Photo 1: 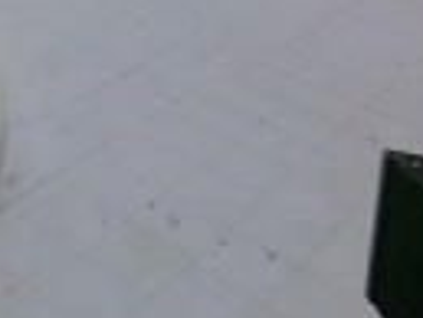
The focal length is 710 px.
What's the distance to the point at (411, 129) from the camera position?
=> 281 mm
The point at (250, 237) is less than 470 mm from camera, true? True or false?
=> True
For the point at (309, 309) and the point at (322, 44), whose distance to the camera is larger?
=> The point at (322, 44)
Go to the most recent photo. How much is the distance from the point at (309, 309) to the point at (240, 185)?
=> 54 mm
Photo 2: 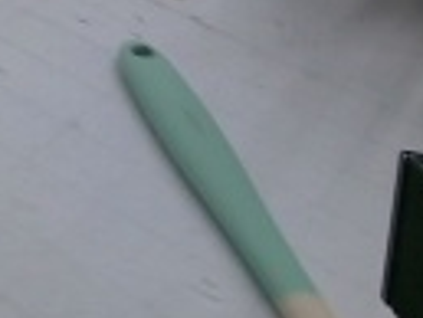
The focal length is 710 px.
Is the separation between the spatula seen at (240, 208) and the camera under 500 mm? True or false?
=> True
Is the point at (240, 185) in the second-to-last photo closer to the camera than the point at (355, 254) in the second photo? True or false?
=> False
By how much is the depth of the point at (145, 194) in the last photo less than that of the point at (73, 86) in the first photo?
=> 78 mm
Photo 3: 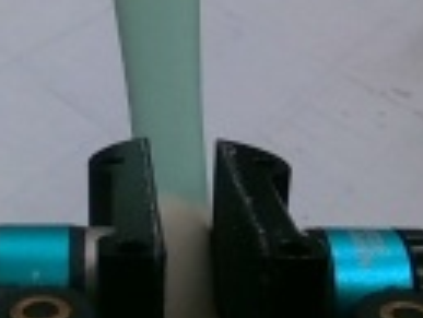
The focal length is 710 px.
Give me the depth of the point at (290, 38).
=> 439 mm
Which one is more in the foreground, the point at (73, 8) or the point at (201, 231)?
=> The point at (201, 231)
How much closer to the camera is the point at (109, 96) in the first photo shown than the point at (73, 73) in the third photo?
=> 113 mm
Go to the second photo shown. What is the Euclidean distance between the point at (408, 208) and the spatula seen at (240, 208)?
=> 85 mm
